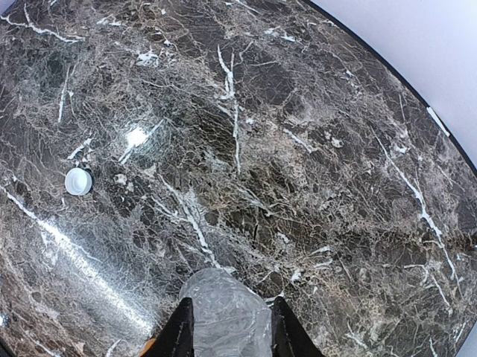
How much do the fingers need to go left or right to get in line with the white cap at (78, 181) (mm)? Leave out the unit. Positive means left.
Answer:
+173
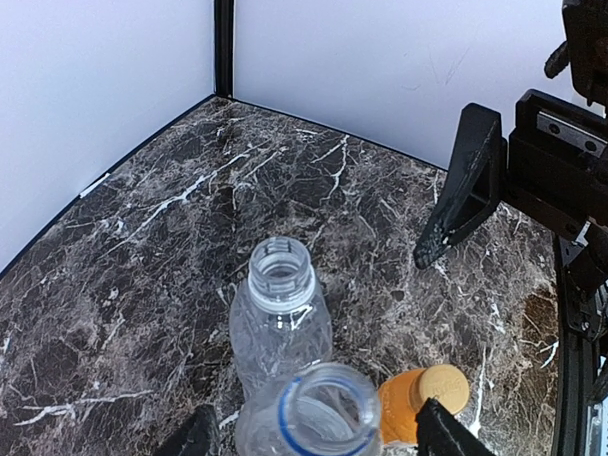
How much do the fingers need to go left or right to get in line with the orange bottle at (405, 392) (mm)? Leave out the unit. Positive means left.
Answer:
-63
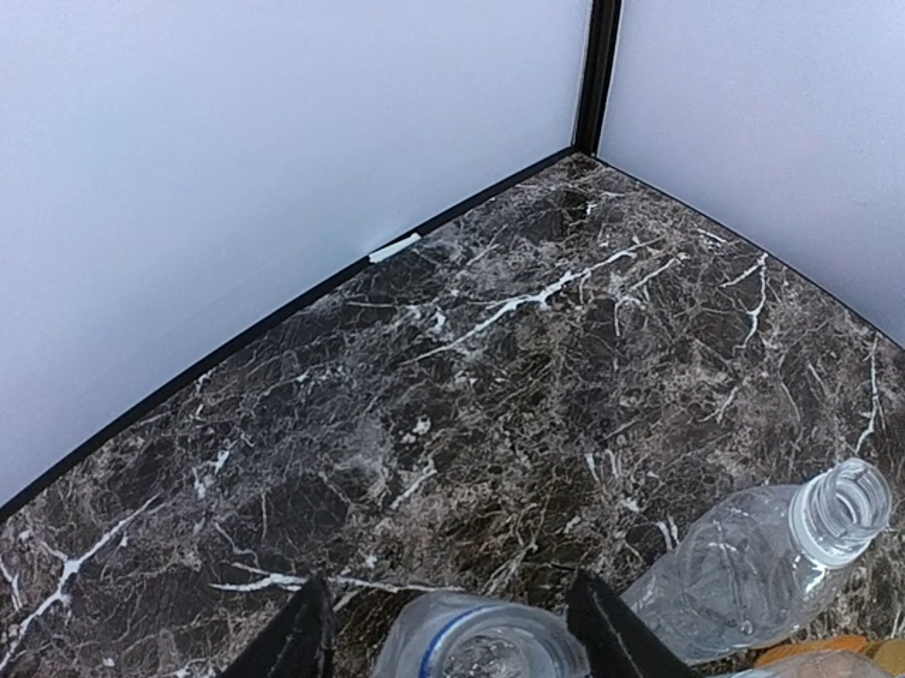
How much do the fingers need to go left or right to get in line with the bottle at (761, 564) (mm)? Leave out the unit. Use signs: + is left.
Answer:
-107
